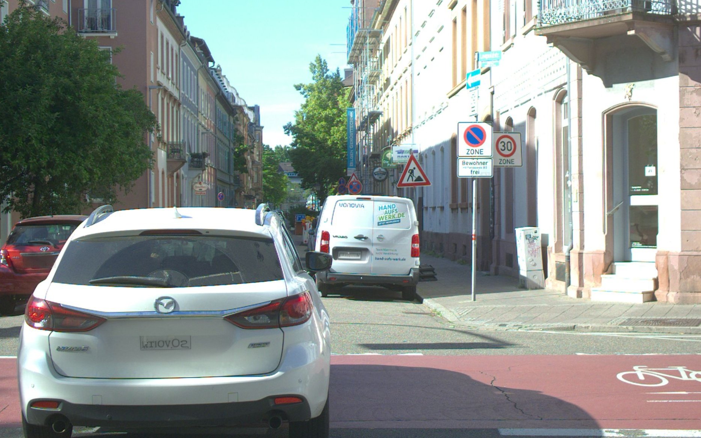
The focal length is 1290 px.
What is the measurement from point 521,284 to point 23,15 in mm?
20291

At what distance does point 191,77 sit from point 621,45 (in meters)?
57.5

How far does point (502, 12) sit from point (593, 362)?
68.3 ft

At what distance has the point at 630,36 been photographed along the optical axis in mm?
19996

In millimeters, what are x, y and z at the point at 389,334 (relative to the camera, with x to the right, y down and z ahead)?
(479, 1414, 15874)

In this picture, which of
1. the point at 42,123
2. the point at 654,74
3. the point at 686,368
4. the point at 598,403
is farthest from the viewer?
the point at 42,123

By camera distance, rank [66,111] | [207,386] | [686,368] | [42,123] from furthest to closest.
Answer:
[66,111] → [42,123] → [686,368] → [207,386]

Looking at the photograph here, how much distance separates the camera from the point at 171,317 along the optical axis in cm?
663

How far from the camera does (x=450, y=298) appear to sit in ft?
74.5

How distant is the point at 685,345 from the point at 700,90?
5930mm

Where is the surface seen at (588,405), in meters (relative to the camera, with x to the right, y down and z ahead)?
(1.76, 1.37, 9.57)

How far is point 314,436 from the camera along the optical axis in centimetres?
693

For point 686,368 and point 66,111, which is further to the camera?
point 66,111

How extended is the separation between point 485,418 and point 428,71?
134 ft

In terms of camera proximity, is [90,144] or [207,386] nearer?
[207,386]

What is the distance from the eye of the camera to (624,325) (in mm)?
16883

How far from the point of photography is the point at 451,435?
8372 millimetres

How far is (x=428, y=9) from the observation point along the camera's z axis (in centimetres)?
4943

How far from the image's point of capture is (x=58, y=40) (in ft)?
115

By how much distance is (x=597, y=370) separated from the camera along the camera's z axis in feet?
37.4

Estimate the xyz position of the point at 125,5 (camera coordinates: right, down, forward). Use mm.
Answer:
(-10188, -9644, 58388)

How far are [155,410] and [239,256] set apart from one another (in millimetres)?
935

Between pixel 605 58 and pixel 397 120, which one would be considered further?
pixel 397 120
